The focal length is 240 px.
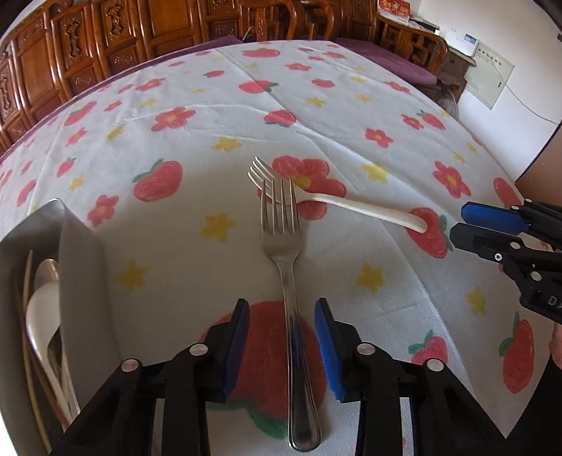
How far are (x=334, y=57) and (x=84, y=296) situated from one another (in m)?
0.563

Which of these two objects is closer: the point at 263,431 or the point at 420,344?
the point at 263,431

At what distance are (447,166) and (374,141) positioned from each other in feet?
0.328

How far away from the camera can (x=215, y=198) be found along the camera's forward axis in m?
0.178

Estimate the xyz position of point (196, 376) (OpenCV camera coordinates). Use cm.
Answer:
(-2.8, 4.7, 6.1)

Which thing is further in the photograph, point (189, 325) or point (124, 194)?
point (124, 194)

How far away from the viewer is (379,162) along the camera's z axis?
0.697 ft

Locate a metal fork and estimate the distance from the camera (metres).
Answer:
(289, 292), 0.141 metres

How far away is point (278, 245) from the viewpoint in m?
0.158

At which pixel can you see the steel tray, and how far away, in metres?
(83,262), 0.110 metres

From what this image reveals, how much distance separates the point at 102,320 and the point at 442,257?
256 mm

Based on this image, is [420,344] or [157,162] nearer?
[420,344]

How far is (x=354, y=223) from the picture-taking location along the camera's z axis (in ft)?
0.564

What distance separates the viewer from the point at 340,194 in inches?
7.33

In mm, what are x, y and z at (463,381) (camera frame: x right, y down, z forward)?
(138, 111, 106)

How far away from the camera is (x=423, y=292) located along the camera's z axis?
144mm

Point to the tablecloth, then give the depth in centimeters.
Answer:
[214, 113], 24.4 centimeters

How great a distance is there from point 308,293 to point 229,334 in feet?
0.228

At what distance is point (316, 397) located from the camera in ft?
0.355

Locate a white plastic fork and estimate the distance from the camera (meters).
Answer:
[344, 203], 0.178 meters

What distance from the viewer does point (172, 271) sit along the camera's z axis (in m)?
0.144
